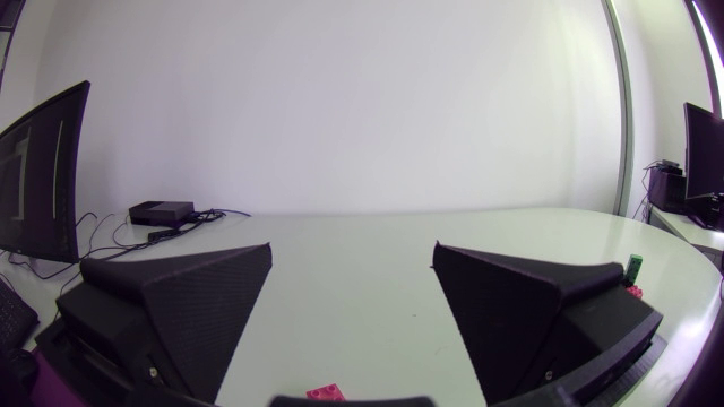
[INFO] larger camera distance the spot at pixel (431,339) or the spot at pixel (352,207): the spot at pixel (352,207)
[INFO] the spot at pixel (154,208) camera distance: 65.8 centimeters
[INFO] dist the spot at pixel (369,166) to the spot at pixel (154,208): 72.0 centimeters
